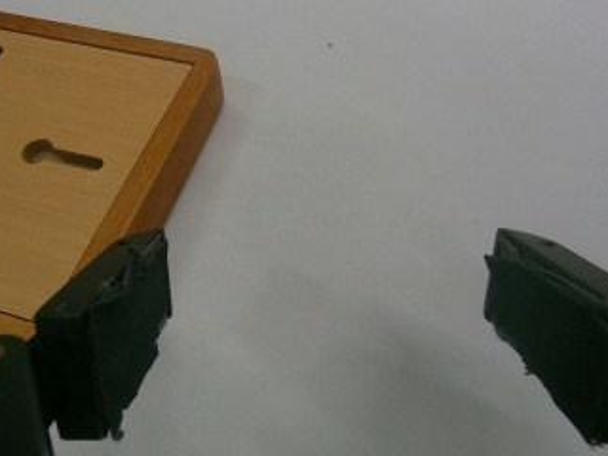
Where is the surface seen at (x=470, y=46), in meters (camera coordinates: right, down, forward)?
(0.079, -0.086, 0.197)

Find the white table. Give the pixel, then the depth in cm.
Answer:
[420,143], 16.7 cm

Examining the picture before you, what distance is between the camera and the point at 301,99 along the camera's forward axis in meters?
0.176

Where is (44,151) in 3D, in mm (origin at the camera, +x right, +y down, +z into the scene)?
(-86, -26, 134)

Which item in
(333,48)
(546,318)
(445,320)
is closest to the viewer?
(546,318)

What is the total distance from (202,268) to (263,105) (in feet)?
0.252

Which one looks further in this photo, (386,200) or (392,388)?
(386,200)

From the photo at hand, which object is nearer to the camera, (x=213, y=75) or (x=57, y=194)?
(x=57, y=194)

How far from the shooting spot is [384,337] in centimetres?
12.8

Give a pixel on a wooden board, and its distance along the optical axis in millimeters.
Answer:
(4, 190), 124 millimeters

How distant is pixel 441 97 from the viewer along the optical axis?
0.180 meters

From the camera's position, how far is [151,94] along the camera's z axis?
14.7 centimetres

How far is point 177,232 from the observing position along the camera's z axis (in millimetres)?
143

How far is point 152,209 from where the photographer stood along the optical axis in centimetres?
13.4

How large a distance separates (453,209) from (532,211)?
2.9 cm

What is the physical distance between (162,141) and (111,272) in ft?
0.254

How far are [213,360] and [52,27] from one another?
147mm

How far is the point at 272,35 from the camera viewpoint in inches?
7.72

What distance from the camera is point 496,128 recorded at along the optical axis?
0.566 feet
